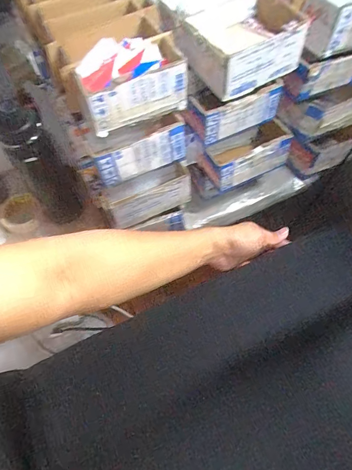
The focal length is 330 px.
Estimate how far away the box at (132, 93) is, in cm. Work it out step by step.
Opposite edges: (75, 97), (184, 58)
Actual span ~ 17.7 cm
Span in the image = sqrt((184 - 75)**2 + (97 - 58)**2) = 116 px
Depth = focal length * actual span / span in the image = 330 * 17.7 / 116 = 50.4 cm
